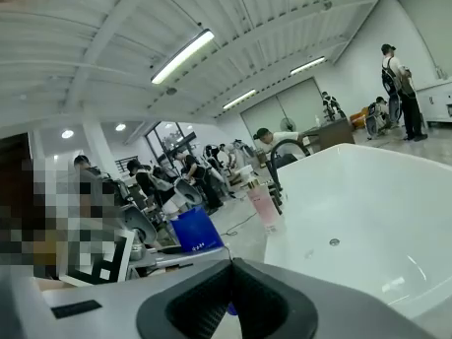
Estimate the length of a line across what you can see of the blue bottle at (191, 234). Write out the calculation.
Real span ≈ 5.2 cm
Edges: (179, 241), (213, 224)
Span in pixels = √((213 − 179)² + (241 − 224)²) = 38 px
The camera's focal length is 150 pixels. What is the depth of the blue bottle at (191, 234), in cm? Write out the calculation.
Depth = focal length × real span / span in pixels = 150 × 5.2 / 38 = 20.5 cm
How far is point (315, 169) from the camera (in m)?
1.27
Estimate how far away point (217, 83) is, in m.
3.45
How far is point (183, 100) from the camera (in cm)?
344.5
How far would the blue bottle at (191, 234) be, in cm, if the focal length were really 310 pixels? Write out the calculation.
Depth = focal length × real span / span in pixels = 310 × 5.2 / 38 = 42.4 cm
